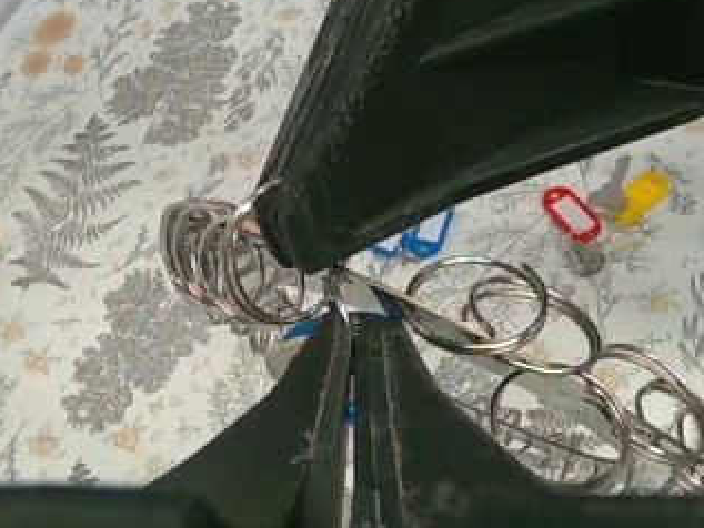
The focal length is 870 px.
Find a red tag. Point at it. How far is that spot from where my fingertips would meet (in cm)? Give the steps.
Where the fingertips would meet: pixel (349, 335), depth: about 14.9 cm
Red tag: pixel (567, 205), depth: about 57.1 cm
Forward = object depth - fingertip depth = 57.1 - 14.9 = 42.2 cm
Right of the fingertips: about 13.3 cm
Down from the fingertips: about -3.3 cm
Straight-line distance = sqrt(forward^2 + right^2 + down^2) = sqrt(42.2^2 + 13.3^2 + (-3.3)^2) = 44.4 cm
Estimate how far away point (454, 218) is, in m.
0.59
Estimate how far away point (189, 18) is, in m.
0.74
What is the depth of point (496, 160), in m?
0.14
